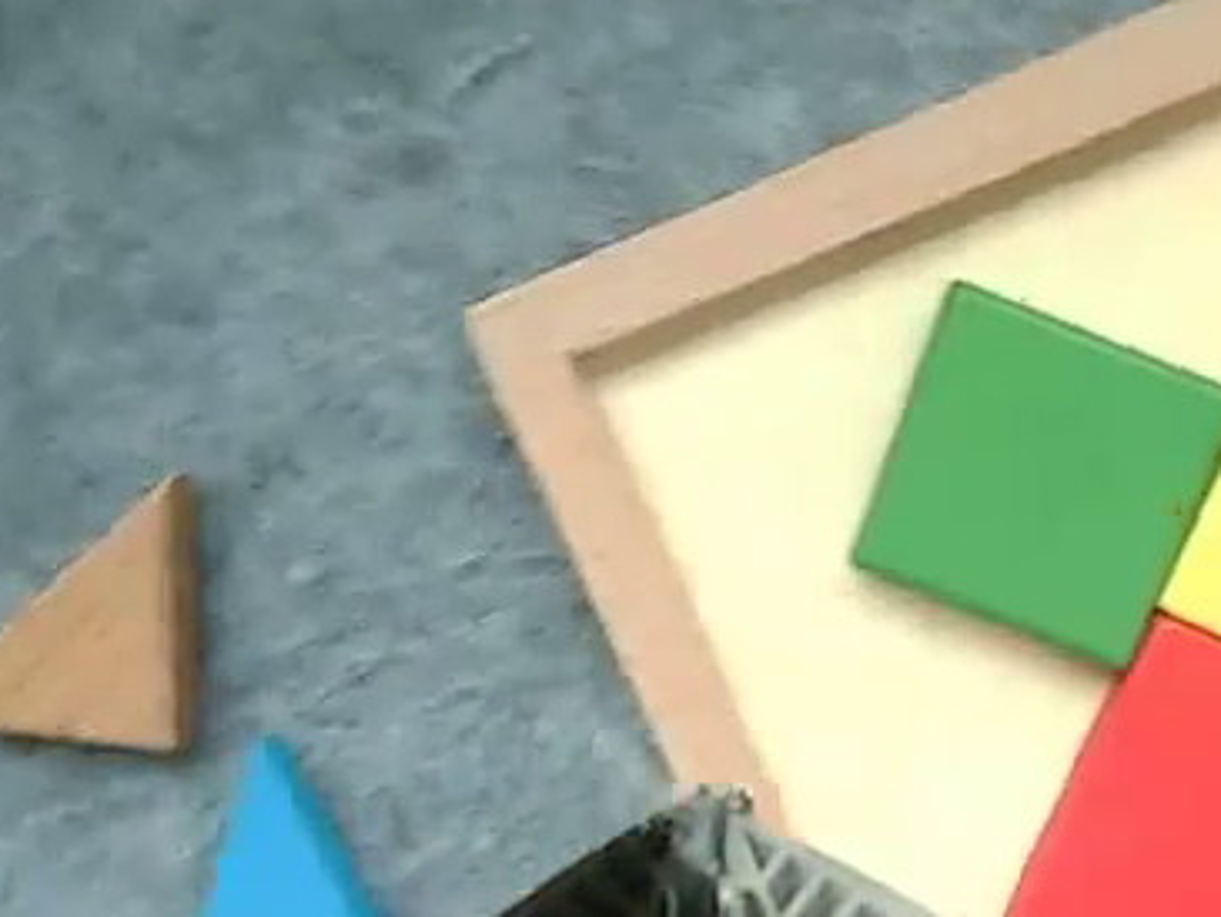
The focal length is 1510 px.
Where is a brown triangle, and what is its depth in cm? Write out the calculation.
Pixel: (95, 664)
Opposite edges: (44, 589), (185, 740)
Size in pixels = sqrt((185 - 44)^2 + (740 - 589)^2) = 207 px
Real size: about 2.5 cm
Distance from the camera = focal length * real size / size in pixels = 1510 * 2.5 / 207 = 18.2 cm
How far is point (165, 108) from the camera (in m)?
0.180
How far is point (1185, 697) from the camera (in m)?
0.177
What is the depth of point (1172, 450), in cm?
17.2
